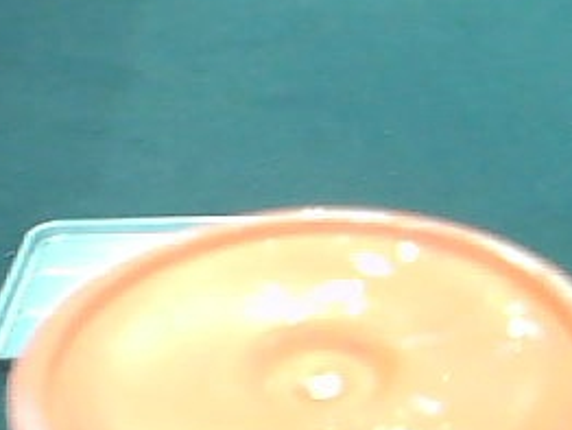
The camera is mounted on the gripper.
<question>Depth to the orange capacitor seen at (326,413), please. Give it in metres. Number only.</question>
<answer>0.08</answer>
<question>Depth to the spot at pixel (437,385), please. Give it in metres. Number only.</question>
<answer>0.08</answer>
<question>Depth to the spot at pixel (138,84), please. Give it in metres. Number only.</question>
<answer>0.89</answer>
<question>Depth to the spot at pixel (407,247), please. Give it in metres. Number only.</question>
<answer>0.10</answer>
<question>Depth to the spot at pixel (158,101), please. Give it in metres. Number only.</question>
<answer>0.86</answer>
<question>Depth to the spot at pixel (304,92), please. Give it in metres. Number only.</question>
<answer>0.87</answer>
